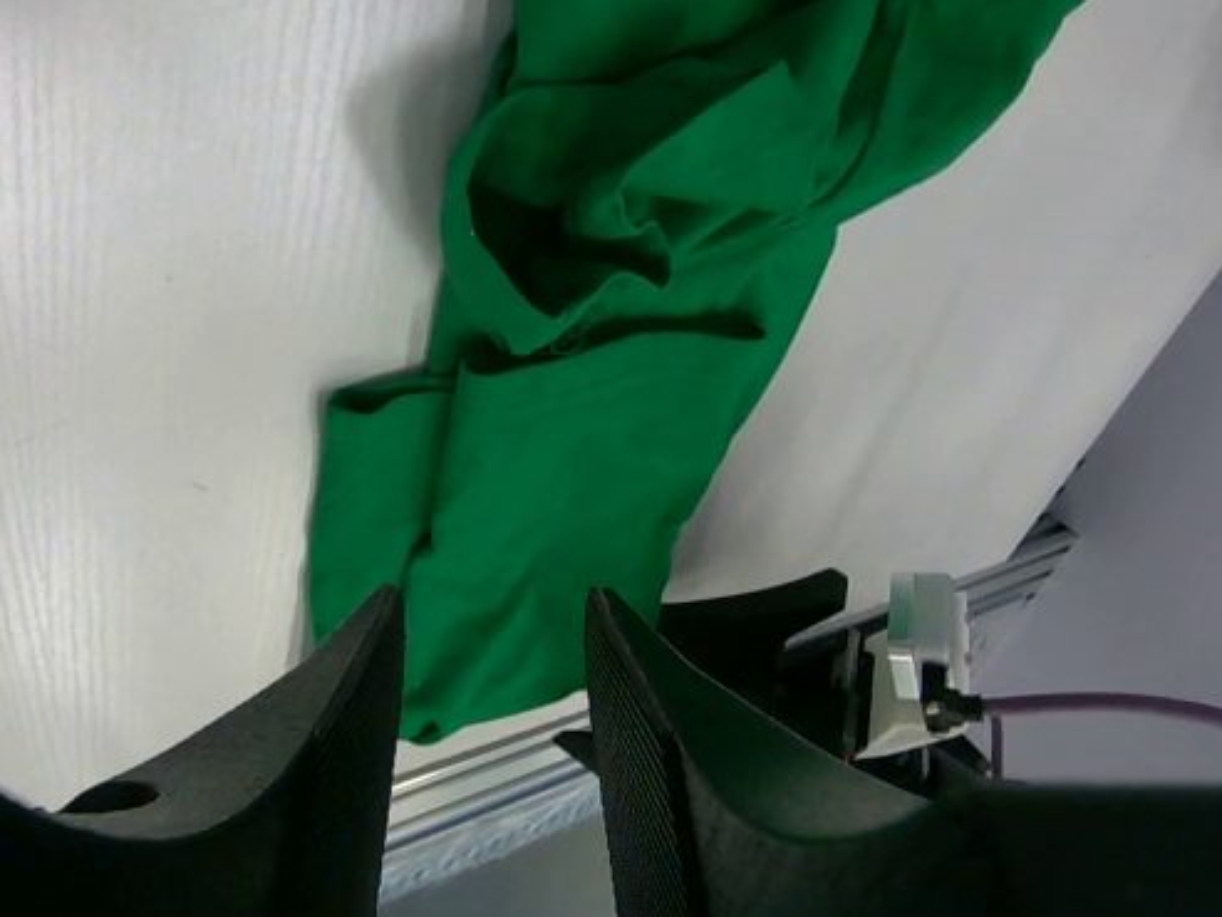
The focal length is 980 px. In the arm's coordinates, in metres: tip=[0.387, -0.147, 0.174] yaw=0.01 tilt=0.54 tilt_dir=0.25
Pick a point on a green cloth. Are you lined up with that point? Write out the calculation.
Green cloth: pixel (551, 429)
Where the gripper would land: (181, 178)
Error right in the picture ≈ 0.101 m
Error up in the picture ≈ -0.110 m
Picture right, in the arm's axes = (cos(yaw), sin(yaw)) = (cos(0.01), sin(0.01)) = (1.000, 0.010)
Picture up, in the arm's axes = (-sin(yaw), cos(yaw)) = (-0.010, 1.000)
Move = error right × picture right + error up × picture up = 0.101 × (1.000, 0.010) + (-0.110) × (-0.010, 1.000) = (0.102, -0.109) m
New position = tip + move = (0.387, -0.147) + (0.102, -0.109) = (0.489, -0.256) m
Distance to move = √(0.102² + (-0.109)²) = 0.149 m
Lined up (within 0.02 m)? 0.149 ≥ 0.02, so no
